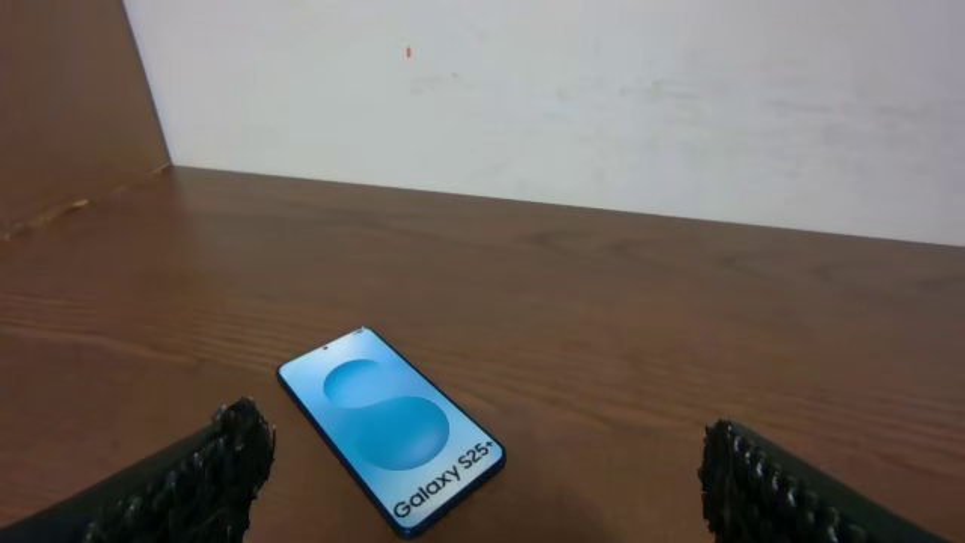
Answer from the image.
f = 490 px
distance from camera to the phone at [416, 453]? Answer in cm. 27.8 centimeters.
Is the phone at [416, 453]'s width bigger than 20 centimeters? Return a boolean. False
